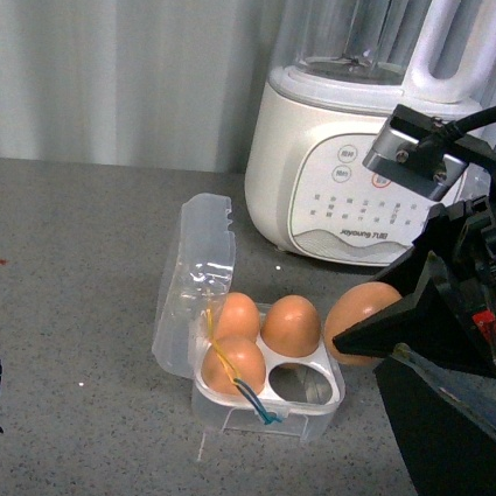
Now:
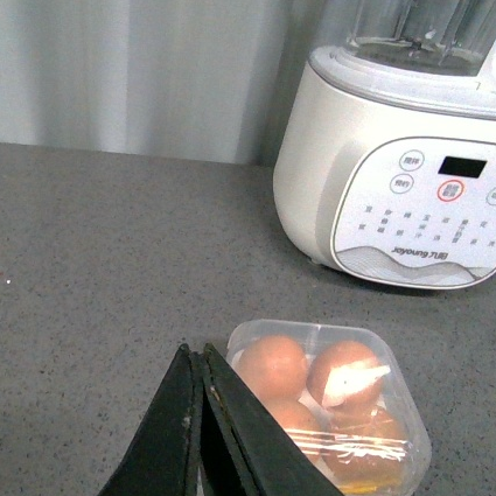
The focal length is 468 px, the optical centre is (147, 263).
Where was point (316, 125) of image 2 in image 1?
[272, 129]
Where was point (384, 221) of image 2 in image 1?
[331, 206]
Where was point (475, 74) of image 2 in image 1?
[400, 83]
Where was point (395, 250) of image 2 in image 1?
[342, 232]
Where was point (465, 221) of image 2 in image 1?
[397, 204]
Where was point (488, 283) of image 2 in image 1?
hidden
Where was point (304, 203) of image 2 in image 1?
[265, 196]
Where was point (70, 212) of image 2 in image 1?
[67, 213]
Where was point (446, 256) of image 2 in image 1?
[386, 236]
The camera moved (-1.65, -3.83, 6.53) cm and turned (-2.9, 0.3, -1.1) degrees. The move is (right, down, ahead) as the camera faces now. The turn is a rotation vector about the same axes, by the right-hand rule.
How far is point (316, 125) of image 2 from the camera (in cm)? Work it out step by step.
Match in image 1: (272, 129)
Lens distortion: small
Without the rotation = (272, 129) rotated by (2.9, -0.3, 1.1) degrees = (274, 106)
Shift in x = 274 - 316 = -42 px
Pixels from centre = 274 - 147 = 127 px
Depth = (focal length · move right - pixels from centre · move ahead) / shift = (468 · (-1.65) - 127 · 6.53) / (-42) = (-772.2 - 829.31) / (-42) = -1601.51 / (-42) = 38.1 cm
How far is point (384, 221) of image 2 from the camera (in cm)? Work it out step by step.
Match in image 1: (331, 206)
Lens distortion: small
Without the rotation = (331, 206) rotated by (2.9, -0.3, 1.1) degrees = (331, 185)
Shift in x = 331 - 384 = -53 px
Pixels from centre = 331 - 147 = 184 px
Depth = (focal length · move right - pixels from centre · move ahead) / shift = (468 · (-1.65) - 184 · 6.53) / (-53) = (-772.2 - 1201.52) / (-53) = -1973.72 / (-53) = 37.2 cm
